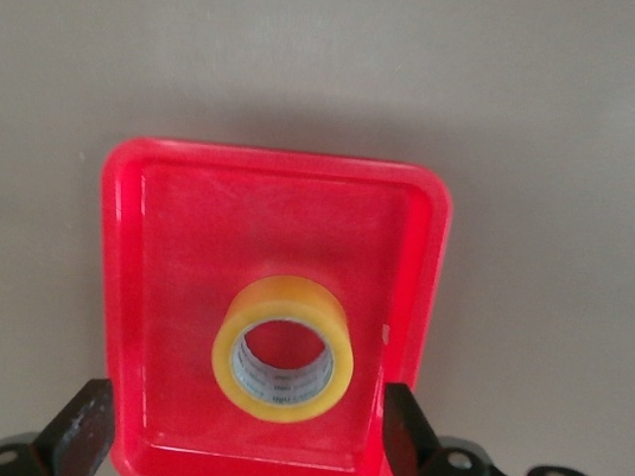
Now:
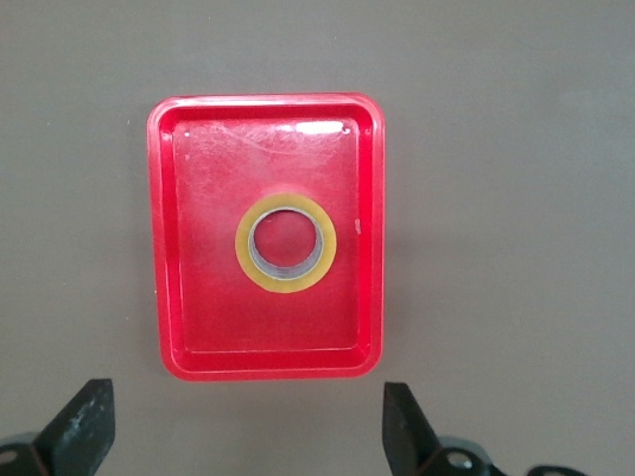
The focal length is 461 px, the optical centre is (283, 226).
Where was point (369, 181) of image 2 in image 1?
[414, 283]
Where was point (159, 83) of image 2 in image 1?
[128, 106]
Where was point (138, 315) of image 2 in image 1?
hidden
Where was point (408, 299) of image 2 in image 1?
[438, 426]
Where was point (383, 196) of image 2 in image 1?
[430, 308]
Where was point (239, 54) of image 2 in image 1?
[248, 75]
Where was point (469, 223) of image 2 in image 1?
[541, 347]
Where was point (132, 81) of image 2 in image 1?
[88, 98]
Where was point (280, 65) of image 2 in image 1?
[308, 100]
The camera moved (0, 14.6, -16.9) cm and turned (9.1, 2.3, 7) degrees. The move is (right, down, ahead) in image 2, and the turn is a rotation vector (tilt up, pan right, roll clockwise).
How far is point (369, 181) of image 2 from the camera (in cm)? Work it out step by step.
In image 1: (414, 283)
Lens distortion: small
With the camera's turn undone = (414, 283) rotated by (-9.1, -2.3, -7) degrees = (408, 342)
Shift in y = 342 - 181 = 161 px
Pixels from centre = 342 - 226 = 116 px
Depth = (focal length * move down - pixels from centre * move ahead) / shift = (461 * 14.6 - 116 * (-16.9)) / 161 = (6730.6 - (-1960.4)) / 161 = 8691 / 161 = 54.0 cm
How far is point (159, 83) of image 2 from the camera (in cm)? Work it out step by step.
In image 1: (128, 106)
Lens distortion: small
With the camera's turn undone = (128, 106) rotated by (-9.1, -2.3, -7) degrees = (102, 201)
Shift in y = 201 - 83 = 118 px
Pixels from centre = 201 - 226 = -25 px
Depth = (focal length * move down - pixels from centre * move ahead) / shift = (461 * 14.6 - (-25) * (-16.9)) / 118 = (6730.6 - 422.5) / 118 = 6308.1 / 118 = 53.5 cm
